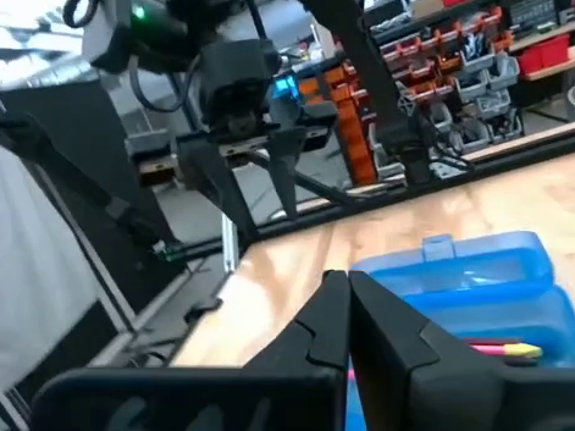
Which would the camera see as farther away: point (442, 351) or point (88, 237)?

Point (88, 237)

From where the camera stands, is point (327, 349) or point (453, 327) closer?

Point (327, 349)

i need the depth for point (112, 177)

278.7 cm

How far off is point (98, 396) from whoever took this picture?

3.6 cm

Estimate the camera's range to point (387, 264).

50.6 cm

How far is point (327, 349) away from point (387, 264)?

46.1 cm

